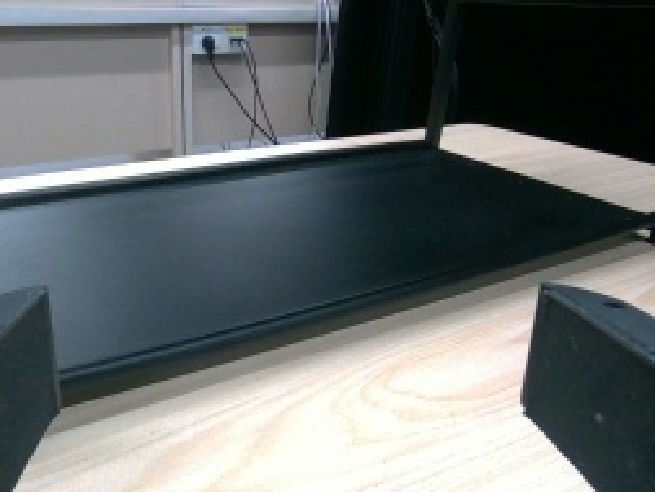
(1) What's the 3D distance point [16, 58] to point [480, 366]? No need to be exact.
Solution: 55 inches
(2) Estimate the camera's range to point [480, 366]. No need to be exact.
Solution: 10 inches
(3) Give an estimate of the distance between point [379, 449] and point [363, 179]. No need to be exact.
Solution: 12 inches
(4) Report the depth value at point [363, 179]. No need to be exact.
Solution: 19 inches
(5) Less than 21 inches between the lens and point [81, 288]?
Solution: Yes
(6) Quick one: point [379, 449] nearer the lens than point [89, 45]?
Solution: Yes
(7) What distance separates point [81, 288] from point [89, 45]? No need to be exact.
Solution: 51 inches
